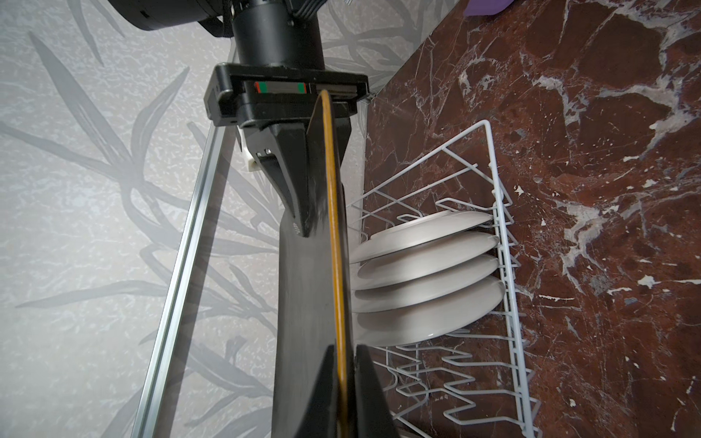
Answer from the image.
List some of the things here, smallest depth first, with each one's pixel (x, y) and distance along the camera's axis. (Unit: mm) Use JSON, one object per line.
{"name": "white plate", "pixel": [447, 314], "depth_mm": 225}
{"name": "white plate", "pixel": [440, 283], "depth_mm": 235}
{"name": "white plate", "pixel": [418, 261], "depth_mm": 244}
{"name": "white plate", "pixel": [409, 236], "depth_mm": 263}
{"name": "white wire dish rack", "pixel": [479, 370], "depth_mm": 326}

